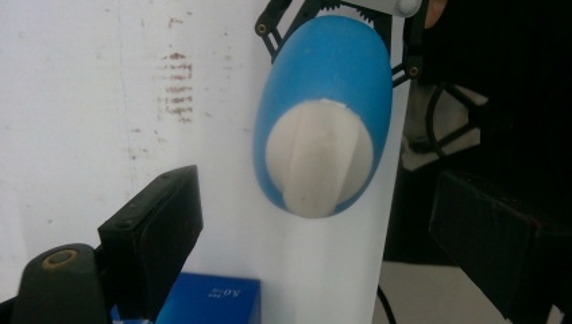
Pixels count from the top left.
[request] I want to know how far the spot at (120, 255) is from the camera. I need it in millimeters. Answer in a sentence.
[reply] Along the camera's viewing axis, the spot at (120, 255) is 63 mm out.
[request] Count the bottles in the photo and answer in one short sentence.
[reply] There is one bottle.
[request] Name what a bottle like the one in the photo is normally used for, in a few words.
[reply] Holding and dispensing liquid.
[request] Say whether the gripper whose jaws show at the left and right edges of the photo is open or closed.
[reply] It is open.
